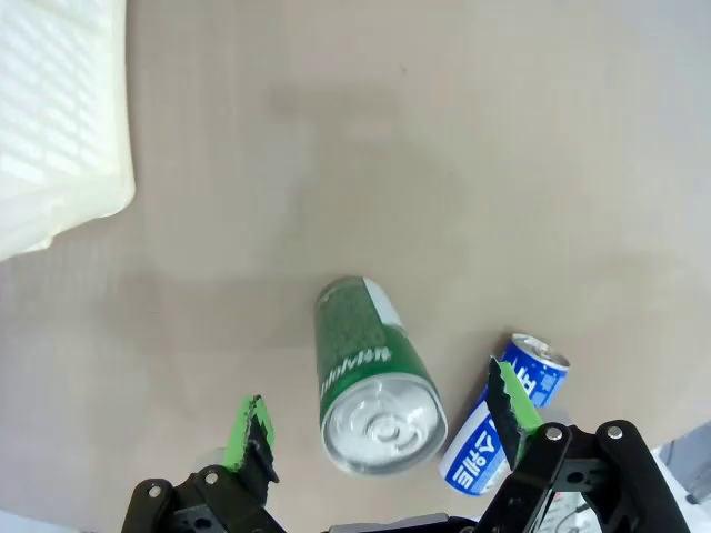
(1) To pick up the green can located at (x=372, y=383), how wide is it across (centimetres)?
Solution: I'd estimate 4.4 cm.
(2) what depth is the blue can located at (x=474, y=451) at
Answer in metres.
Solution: The camera is 0.283 m from the blue can located at (x=474, y=451).
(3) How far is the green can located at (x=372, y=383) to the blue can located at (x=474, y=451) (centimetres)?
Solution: Roughly 18.8 cm.
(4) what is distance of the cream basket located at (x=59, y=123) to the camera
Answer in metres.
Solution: It's roughly 0.140 m from the lens.
